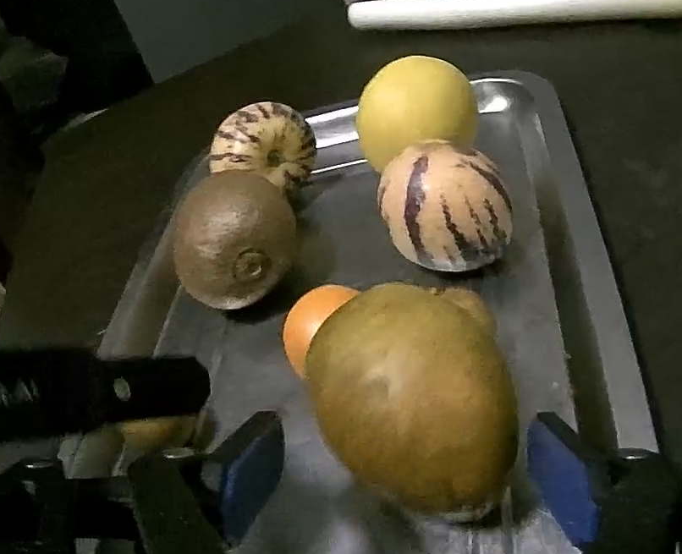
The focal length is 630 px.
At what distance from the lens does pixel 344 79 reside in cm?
40.4

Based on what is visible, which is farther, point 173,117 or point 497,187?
point 173,117

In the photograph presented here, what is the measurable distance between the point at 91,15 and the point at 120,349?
4.935 ft

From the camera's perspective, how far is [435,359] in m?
0.120

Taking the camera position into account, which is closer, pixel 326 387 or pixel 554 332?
pixel 326 387

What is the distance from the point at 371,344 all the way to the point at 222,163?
0.623 feet

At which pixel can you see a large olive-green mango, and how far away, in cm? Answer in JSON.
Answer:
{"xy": [412, 402], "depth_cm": 11.7}

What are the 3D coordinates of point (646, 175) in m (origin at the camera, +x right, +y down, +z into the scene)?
(0.130, -0.044, 0.248)

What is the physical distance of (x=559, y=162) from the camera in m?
0.248

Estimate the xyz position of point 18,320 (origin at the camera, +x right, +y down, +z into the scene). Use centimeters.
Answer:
(-18.8, 2.5, 33.4)

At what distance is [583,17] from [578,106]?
102 mm

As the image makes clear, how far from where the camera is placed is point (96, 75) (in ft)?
5.105

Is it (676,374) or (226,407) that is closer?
(676,374)

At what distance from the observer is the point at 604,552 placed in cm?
6.6

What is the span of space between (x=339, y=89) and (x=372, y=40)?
70 millimetres

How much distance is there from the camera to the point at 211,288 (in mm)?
246

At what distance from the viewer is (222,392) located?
0.241m

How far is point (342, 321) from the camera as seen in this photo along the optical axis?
0.435ft
